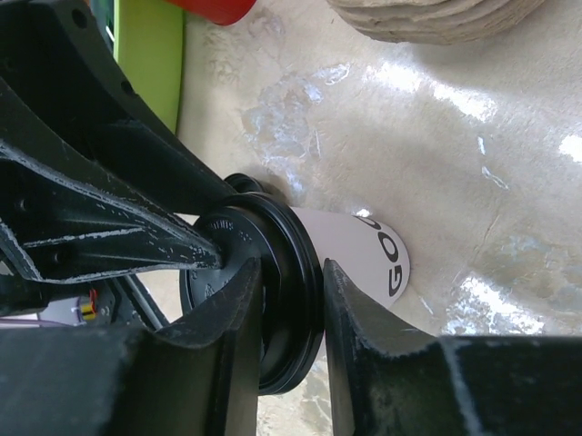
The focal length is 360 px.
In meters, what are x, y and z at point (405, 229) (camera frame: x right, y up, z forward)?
(0.068, -0.004, 0.227)

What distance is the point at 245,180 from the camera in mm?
303

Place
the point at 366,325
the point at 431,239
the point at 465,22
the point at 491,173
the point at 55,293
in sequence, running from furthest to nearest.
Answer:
the point at 55,293, the point at 431,239, the point at 491,173, the point at 465,22, the point at 366,325

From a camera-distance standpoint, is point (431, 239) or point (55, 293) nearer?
point (431, 239)

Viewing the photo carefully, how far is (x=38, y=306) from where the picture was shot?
1.611 feet

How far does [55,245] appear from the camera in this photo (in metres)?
0.157

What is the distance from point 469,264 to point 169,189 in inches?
6.69

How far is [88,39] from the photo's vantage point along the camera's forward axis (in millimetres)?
152

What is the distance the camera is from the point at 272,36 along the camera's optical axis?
0.293m

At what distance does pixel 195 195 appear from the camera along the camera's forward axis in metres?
0.183

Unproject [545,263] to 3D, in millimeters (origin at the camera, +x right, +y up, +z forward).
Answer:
(125, -20, 179)

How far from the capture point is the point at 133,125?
163mm

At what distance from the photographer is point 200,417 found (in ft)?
0.186

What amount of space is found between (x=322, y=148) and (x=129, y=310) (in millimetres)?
382

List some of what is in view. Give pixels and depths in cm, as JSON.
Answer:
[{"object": "printed cup wall", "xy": [365, 250], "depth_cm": 18.5}]

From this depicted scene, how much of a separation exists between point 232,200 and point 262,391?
0.082 metres

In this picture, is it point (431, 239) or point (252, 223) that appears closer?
point (252, 223)

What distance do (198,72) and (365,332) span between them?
1.177 feet
